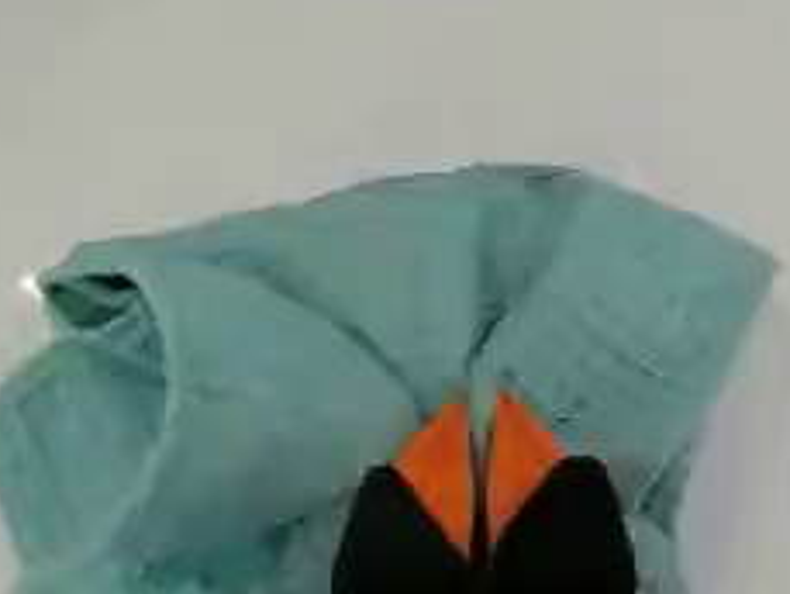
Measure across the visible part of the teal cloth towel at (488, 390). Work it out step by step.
True size ~ 18.5 cm
Endpoints: (22, 556), (763, 293)
Size in pixels = sqrt((763 - 22)**2 + (556 - 293)**2) = 786 px
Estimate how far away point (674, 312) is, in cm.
18.4
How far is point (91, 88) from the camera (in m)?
0.28
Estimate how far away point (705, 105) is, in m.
0.27
